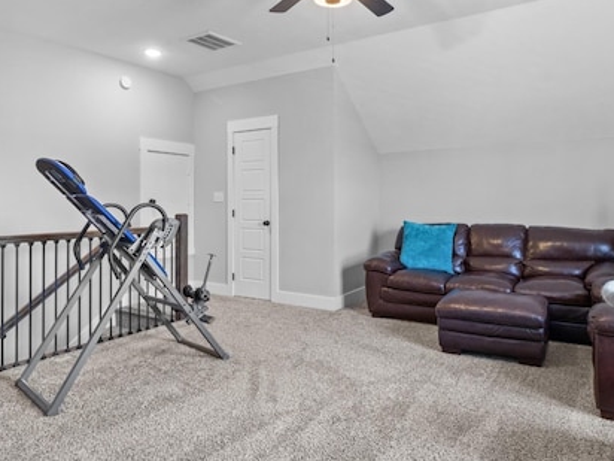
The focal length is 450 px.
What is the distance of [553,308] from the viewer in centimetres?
381

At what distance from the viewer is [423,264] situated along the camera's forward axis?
15.9ft

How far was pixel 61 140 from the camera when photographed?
15.8ft

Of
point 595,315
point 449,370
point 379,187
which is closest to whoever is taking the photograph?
point 595,315

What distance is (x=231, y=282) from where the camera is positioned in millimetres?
5895

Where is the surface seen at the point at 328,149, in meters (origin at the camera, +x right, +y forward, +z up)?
(0.25, 5.01, 0.91)

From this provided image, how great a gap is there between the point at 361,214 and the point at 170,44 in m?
2.84

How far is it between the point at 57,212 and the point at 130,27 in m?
2.00

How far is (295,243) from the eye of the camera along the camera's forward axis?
5321 millimetres

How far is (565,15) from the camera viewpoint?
140 inches

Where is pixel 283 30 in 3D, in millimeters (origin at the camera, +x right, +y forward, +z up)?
(-213, 4281, 1927)

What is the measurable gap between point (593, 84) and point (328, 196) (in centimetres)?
285

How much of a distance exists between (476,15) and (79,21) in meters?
3.58

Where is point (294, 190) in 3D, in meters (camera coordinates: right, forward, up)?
(-0.13, 5.31, 0.48)

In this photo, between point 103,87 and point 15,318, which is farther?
point 103,87

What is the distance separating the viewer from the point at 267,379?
3106mm

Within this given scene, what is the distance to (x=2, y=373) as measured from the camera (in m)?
3.37

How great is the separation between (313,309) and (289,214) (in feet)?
3.74

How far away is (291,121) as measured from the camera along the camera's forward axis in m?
5.29

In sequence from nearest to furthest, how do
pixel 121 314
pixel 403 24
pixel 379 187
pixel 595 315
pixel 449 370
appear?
pixel 595 315 → pixel 449 370 → pixel 403 24 → pixel 121 314 → pixel 379 187

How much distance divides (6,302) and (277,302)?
2648 mm

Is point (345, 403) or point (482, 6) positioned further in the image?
point (482, 6)

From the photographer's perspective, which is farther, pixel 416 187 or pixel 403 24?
pixel 416 187
